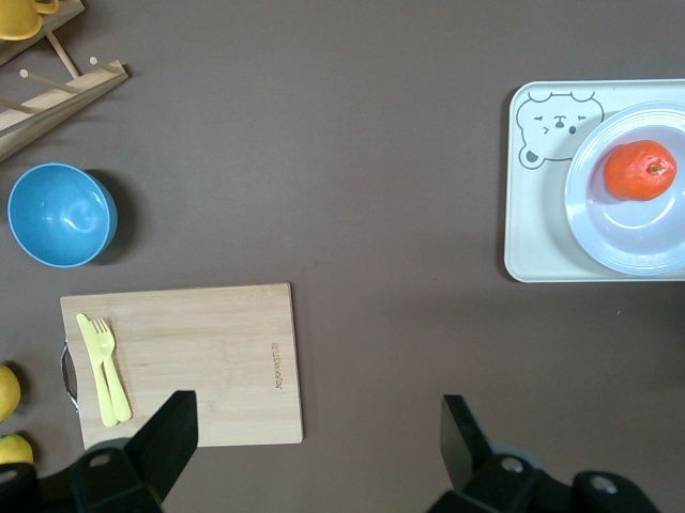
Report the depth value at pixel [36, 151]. Roughly 57.4 centimeters.
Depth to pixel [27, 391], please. Roughly 61.8 centimeters.
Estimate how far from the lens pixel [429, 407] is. Roughly 60.6 centimeters.
